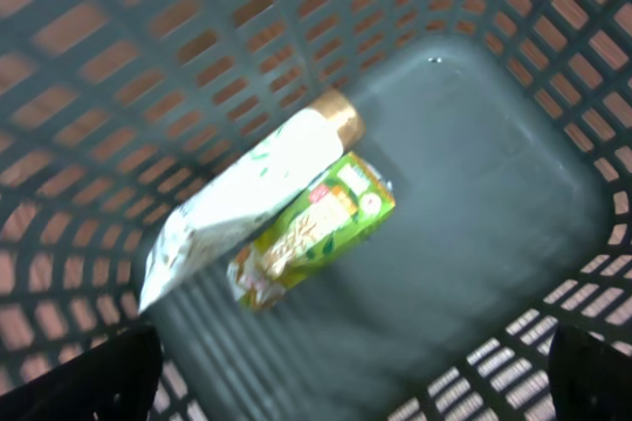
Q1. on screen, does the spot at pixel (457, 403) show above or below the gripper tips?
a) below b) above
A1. a) below

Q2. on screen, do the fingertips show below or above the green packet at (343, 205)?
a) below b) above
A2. a) below

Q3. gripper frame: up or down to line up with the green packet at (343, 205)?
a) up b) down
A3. b) down

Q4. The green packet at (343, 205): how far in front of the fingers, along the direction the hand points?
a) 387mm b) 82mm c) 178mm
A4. c) 178mm

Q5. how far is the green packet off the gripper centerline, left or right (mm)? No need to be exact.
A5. Left 4mm

